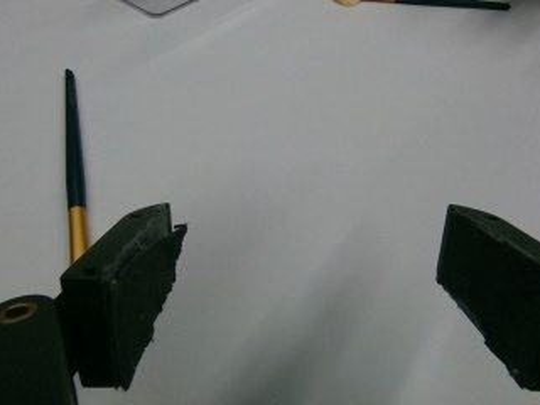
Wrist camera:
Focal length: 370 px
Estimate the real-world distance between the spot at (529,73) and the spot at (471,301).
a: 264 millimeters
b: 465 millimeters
a
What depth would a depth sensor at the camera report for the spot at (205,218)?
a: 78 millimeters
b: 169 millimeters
b
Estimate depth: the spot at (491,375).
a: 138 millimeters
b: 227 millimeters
a
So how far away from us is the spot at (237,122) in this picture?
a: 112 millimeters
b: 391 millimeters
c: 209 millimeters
c
